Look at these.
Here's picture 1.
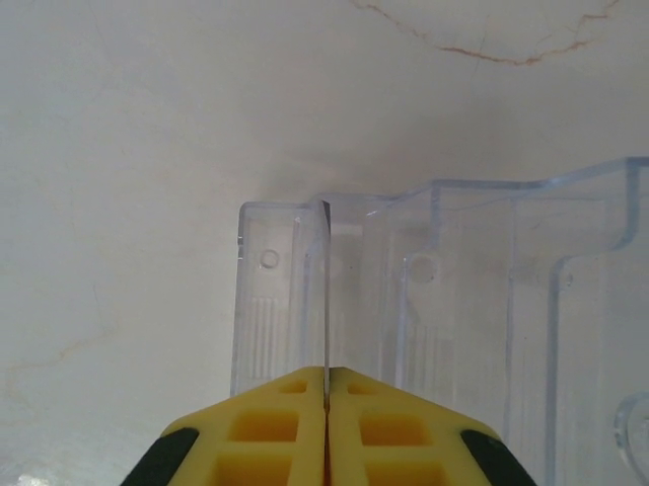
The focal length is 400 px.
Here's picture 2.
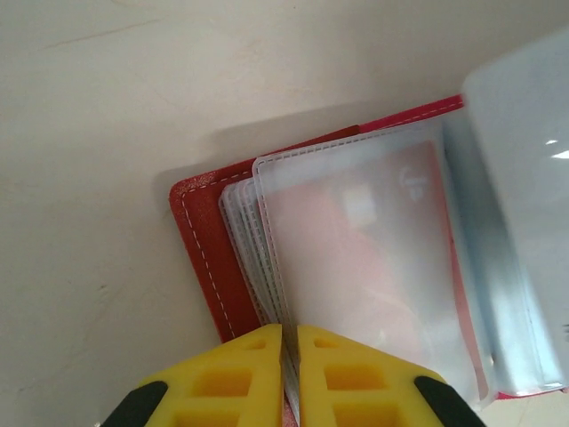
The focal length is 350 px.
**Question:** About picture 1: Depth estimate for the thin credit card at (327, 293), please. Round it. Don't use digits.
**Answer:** fifteen centimetres

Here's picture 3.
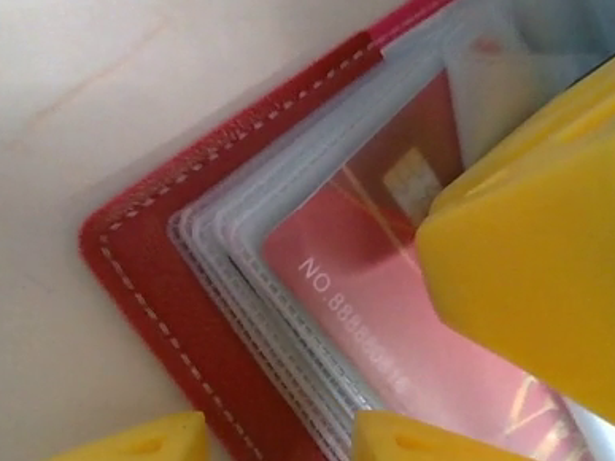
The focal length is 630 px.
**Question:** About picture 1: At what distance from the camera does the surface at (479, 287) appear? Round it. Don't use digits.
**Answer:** sixteen centimetres

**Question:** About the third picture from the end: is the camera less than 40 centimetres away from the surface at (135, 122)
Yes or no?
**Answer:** yes

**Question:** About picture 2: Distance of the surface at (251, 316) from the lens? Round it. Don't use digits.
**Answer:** ten centimetres

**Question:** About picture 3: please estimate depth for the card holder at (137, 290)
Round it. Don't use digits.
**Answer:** nine centimetres

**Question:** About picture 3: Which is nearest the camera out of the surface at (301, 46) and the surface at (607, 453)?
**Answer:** the surface at (301, 46)

